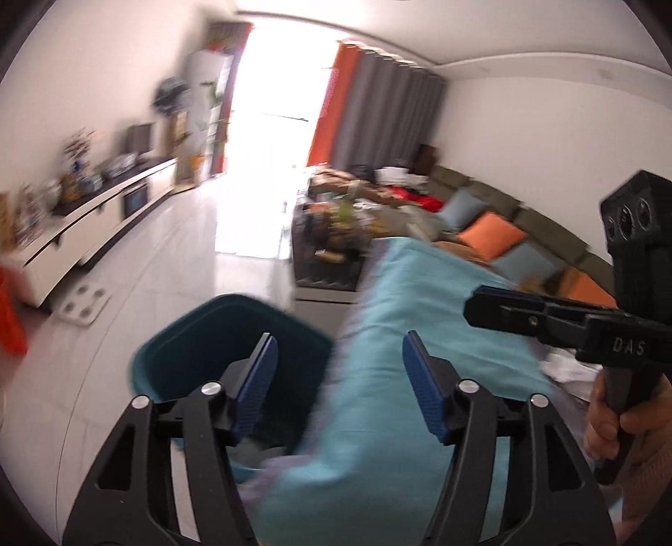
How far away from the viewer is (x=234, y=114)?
2.877 meters

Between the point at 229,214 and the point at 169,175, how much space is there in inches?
33.02

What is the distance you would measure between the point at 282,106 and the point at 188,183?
168.3 centimetres

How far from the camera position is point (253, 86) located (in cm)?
278.0

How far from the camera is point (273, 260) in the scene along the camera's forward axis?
1.722 metres

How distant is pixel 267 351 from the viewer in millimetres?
102

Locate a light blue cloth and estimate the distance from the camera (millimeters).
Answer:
(412, 319), 271 millimeters

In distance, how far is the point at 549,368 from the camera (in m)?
0.216

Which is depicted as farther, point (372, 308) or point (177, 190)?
point (177, 190)

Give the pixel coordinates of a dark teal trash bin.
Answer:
(210, 349)

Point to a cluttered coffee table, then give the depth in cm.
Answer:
(336,235), 106.4 cm

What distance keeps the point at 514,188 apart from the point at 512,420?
279.8 cm

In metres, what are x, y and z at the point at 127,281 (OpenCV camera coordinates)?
(-1.186, 0.059, 1.076)

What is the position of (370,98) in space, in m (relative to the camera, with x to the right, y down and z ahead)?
(0.418, -2.412, 3.038)

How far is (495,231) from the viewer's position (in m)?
1.802

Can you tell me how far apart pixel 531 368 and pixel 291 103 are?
12.676 ft

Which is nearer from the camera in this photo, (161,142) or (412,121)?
(161,142)

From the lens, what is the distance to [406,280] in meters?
0.344

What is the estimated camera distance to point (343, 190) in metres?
2.100

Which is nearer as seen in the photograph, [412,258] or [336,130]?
[412,258]
